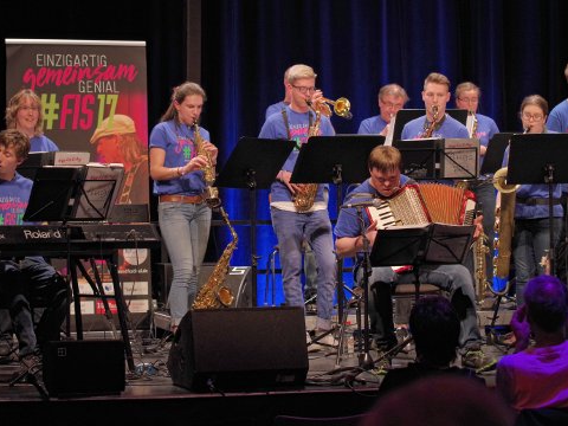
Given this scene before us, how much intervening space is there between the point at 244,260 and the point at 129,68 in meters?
3.62

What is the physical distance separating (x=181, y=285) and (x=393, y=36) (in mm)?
8599

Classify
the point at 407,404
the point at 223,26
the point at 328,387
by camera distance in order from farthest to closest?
the point at 223,26 → the point at 328,387 → the point at 407,404

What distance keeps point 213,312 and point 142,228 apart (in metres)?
1.73

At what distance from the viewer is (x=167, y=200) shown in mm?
14652

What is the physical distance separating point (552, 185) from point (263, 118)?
8026mm

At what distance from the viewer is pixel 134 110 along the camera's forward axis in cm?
1871

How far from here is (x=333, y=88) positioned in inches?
865

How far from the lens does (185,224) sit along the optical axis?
14585 millimetres

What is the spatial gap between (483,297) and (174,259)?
4139mm

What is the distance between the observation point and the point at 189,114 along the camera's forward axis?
14735 mm

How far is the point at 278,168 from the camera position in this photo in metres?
13.4

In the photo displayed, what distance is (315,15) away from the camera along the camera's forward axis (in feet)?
72.0

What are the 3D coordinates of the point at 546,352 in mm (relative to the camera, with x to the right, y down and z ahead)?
(1078, 572, 7955)

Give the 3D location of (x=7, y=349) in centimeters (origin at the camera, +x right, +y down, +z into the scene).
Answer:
(-223, 110, 1558)

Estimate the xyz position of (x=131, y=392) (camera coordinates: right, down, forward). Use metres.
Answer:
(-0.87, 1.02, 11.04)

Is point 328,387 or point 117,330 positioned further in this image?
point 117,330

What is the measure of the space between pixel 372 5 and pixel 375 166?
978cm

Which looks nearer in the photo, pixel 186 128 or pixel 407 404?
pixel 407 404

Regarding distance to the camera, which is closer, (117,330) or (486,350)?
(486,350)

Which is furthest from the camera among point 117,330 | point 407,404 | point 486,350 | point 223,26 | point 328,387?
point 223,26

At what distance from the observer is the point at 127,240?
39.6 feet

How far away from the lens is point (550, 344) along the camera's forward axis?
26.3 ft
